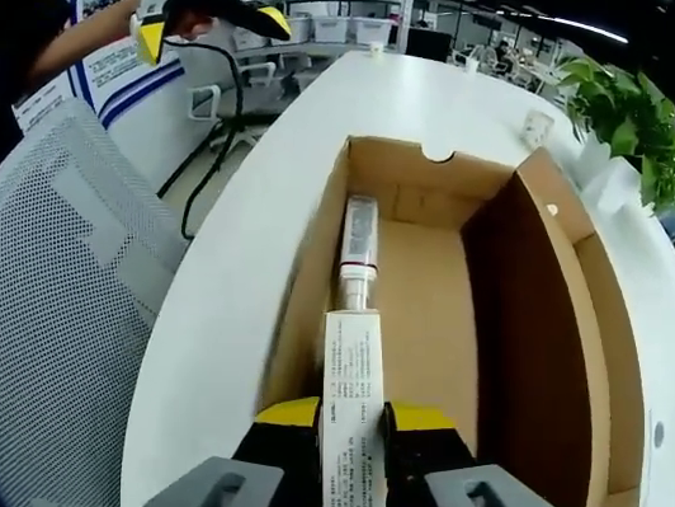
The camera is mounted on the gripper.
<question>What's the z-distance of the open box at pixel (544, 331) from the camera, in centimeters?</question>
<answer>12.9 cm</answer>
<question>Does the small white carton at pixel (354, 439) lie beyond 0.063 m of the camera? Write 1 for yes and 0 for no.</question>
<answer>1</answer>
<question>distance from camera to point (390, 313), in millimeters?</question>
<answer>203 mm</answer>
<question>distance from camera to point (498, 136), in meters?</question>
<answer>0.454 m</answer>
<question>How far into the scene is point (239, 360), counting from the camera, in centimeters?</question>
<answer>17.9 cm</answer>
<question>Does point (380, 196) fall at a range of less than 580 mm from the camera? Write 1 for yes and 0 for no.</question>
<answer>1</answer>
